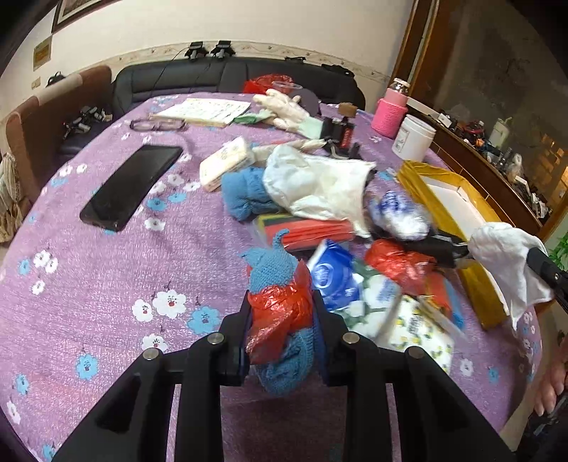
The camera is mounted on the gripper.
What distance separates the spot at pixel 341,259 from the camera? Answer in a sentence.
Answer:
From where the picture was taken, the spot at pixel 341,259 is about 0.162m away.
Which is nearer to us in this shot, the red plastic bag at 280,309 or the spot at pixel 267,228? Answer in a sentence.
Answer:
Between the red plastic bag at 280,309 and the spot at pixel 267,228, the one closer to the camera is the red plastic bag at 280,309.
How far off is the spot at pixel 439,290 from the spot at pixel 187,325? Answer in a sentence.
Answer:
A string stretched from the spot at pixel 187,325 to the spot at pixel 439,290 would measure 0.211m.
